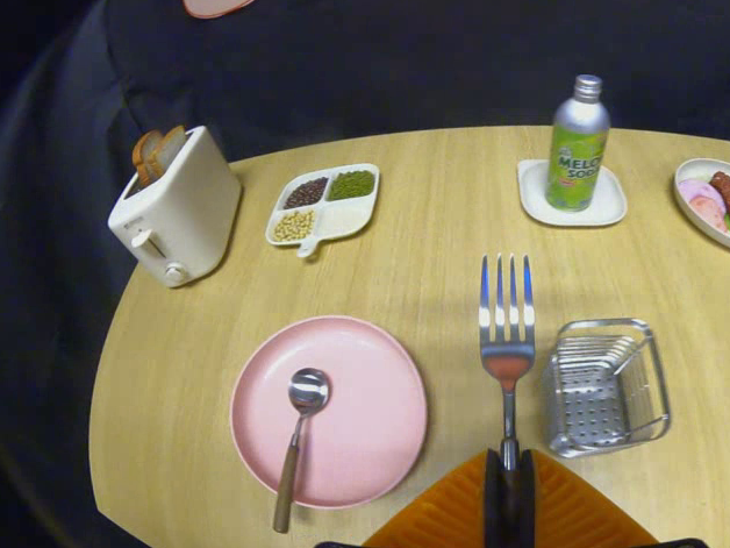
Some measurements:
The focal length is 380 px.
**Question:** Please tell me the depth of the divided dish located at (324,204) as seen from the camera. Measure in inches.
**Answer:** Roughly 20.9 inches.

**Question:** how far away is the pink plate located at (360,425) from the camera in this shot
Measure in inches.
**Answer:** Maybe 12.7 inches.

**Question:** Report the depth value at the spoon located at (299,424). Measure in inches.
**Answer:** Maybe 13.1 inches.

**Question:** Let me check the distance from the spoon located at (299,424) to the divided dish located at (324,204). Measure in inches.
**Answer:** approx 13.0 inches

